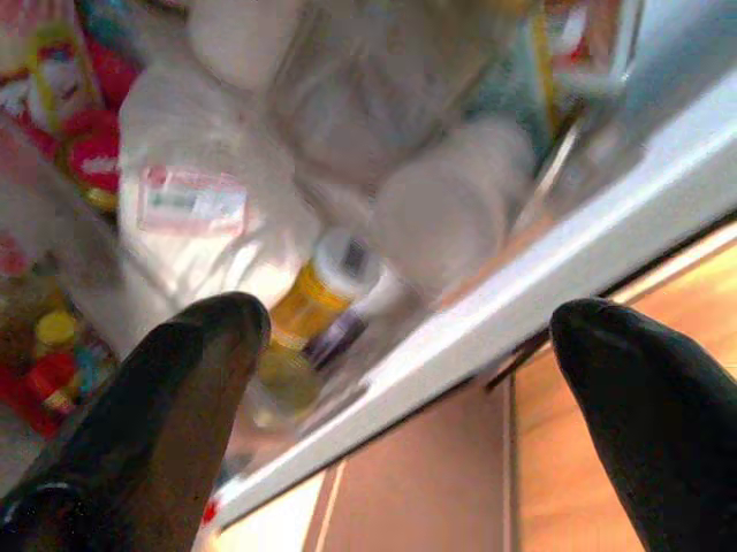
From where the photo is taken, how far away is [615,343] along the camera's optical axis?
8.2 centimetres

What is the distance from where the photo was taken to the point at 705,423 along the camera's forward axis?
6.2cm

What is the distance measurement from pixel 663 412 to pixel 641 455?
1.0cm

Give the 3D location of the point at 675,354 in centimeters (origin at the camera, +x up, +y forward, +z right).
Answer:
(-1.2, 6.9, 4.6)

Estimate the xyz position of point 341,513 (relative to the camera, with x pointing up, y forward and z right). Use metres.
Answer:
(-0.424, 0.812, -0.048)

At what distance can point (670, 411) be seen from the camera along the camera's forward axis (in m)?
0.067

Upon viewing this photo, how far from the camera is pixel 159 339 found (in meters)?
0.071

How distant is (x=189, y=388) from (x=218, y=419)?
0.014 metres

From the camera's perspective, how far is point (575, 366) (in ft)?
0.304

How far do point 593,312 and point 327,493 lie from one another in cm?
83.3

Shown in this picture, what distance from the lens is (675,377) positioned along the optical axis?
67 mm

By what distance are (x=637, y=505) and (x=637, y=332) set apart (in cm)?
2.7

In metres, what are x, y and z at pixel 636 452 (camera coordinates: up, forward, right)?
(-0.029, 0.075, 0.043)

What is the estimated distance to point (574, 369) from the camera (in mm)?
93

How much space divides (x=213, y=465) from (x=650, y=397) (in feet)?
0.232

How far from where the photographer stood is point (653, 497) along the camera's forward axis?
71 millimetres

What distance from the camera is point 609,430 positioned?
0.084m
